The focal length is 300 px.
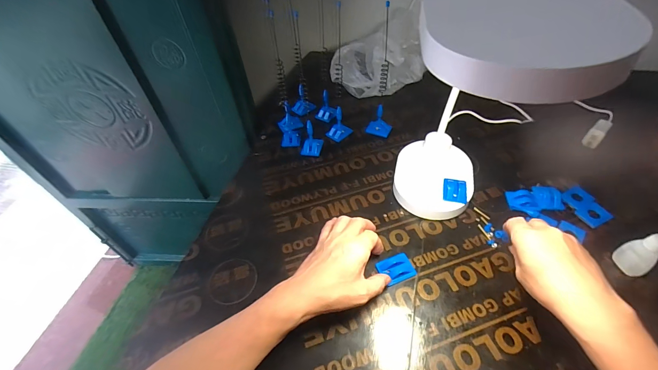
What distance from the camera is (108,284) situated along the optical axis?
1348 millimetres

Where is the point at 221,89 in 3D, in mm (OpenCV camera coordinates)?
(-236, -212, 683)

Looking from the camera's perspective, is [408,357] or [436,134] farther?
[436,134]

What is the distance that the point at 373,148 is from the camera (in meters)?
0.56

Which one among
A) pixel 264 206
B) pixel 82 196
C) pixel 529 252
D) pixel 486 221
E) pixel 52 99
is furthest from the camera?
pixel 82 196

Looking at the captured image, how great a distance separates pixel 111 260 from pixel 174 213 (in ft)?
1.90

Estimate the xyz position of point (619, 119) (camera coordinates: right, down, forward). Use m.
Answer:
(0.556, -0.124, 0.561)

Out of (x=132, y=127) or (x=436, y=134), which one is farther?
(x=132, y=127)

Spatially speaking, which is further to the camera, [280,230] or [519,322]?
[280,230]

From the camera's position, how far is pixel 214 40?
598 mm

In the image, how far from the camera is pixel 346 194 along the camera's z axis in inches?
19.37

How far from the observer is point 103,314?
1.30m

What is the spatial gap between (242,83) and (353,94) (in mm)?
257

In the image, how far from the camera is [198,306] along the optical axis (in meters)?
0.38

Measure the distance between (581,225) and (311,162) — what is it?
0.43m

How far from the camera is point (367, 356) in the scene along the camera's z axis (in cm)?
32.9

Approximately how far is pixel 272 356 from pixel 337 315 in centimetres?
8.6

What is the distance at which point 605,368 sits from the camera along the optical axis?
0.791 ft

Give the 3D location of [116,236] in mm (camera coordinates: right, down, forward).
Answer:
(-840, 204, 1223)

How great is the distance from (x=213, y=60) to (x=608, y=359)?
72.6cm

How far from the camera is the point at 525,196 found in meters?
0.45

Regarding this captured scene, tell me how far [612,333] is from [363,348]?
0.23 meters

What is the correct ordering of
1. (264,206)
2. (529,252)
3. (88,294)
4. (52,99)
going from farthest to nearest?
(88,294) → (52,99) → (264,206) → (529,252)
